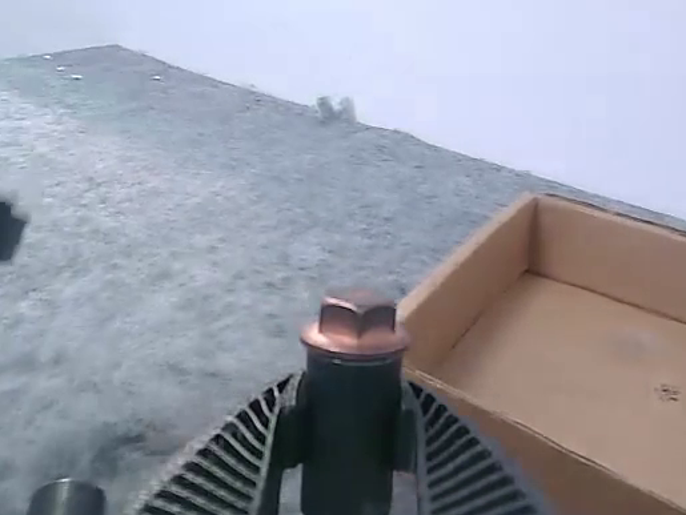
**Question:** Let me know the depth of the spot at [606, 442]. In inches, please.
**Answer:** 8.5 in

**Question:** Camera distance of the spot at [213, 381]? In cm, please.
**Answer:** 22.2 cm

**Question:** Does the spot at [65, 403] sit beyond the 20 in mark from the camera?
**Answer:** no

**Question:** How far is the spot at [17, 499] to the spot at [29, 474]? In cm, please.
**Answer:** 0.9 cm

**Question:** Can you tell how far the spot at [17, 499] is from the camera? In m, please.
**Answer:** 0.174 m

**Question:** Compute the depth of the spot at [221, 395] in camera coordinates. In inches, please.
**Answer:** 8.5 in

